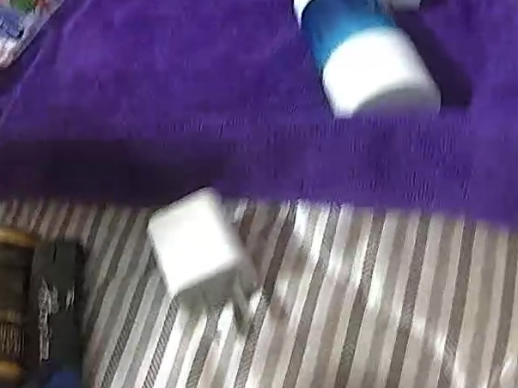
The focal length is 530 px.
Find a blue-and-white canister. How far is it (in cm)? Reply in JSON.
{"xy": [367, 57], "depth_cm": 17.3}
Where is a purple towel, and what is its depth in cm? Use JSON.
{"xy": [171, 77], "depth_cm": 23.0}
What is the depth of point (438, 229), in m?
0.18
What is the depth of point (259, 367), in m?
0.17
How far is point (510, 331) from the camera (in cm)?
15.7
